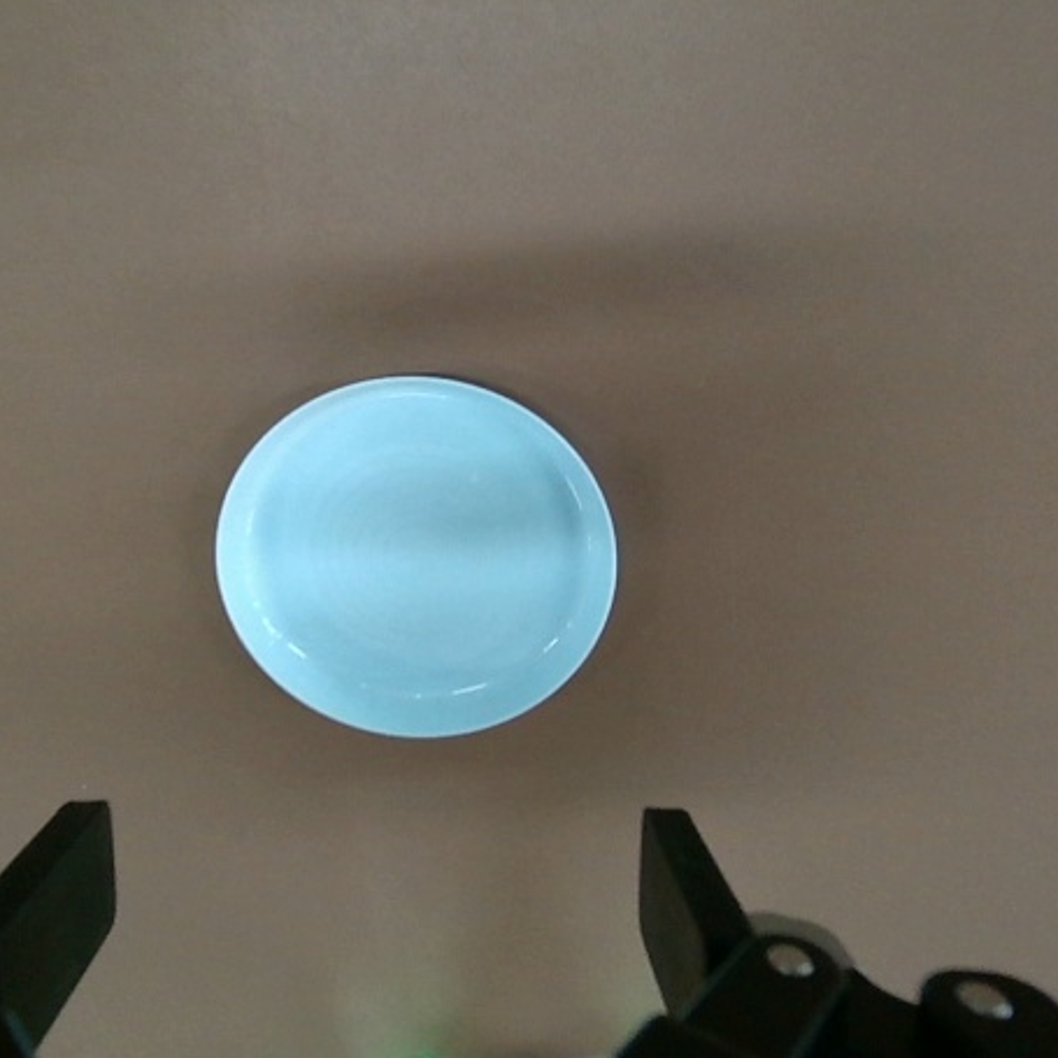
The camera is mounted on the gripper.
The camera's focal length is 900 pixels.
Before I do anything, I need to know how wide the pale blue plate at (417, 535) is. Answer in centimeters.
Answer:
Around 18.6 centimeters across.
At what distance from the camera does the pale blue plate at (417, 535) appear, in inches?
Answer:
16.8 inches from the camera.
